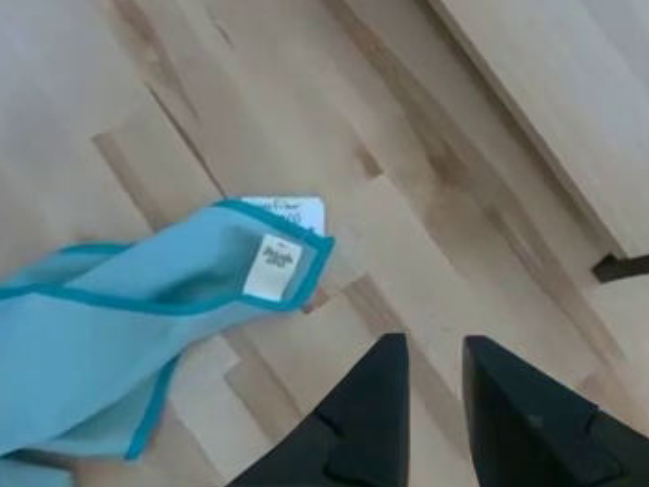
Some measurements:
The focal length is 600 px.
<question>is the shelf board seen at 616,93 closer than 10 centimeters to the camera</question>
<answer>No.</answer>
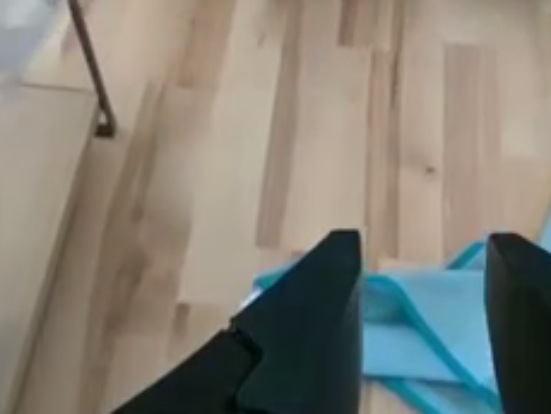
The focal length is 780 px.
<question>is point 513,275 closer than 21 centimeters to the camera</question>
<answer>Yes.</answer>
